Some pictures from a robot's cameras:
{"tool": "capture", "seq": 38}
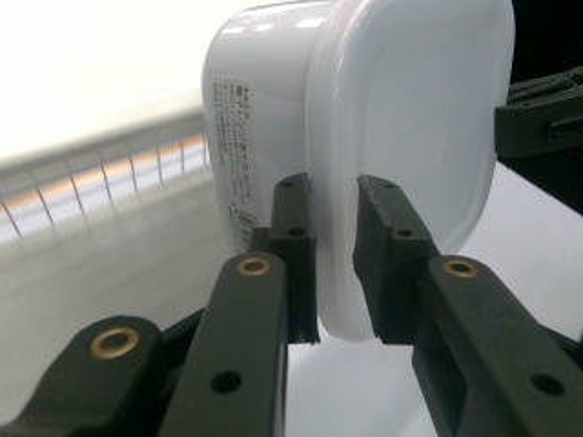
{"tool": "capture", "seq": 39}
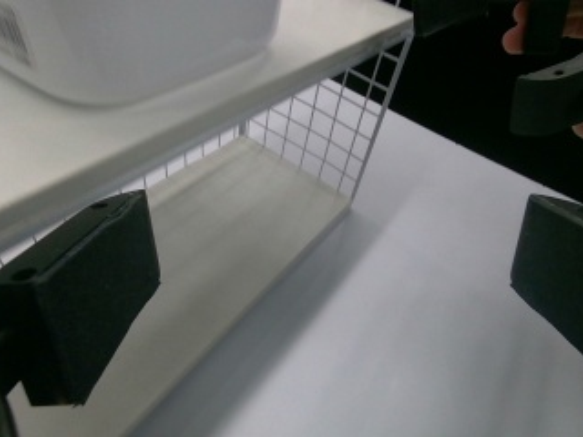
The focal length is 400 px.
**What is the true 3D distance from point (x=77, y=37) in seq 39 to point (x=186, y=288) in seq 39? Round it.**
Estimated: 9in.

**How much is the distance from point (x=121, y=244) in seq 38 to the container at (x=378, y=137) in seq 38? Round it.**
It's about 11in.

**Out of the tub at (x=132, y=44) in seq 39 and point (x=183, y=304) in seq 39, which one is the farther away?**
Probably point (x=183, y=304) in seq 39.

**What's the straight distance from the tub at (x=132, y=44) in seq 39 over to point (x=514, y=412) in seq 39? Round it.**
That's roughly 14in.

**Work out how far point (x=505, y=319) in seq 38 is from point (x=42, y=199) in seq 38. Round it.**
The distance is about 16in.

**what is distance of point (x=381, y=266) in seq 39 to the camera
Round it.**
Estimated at 15in.

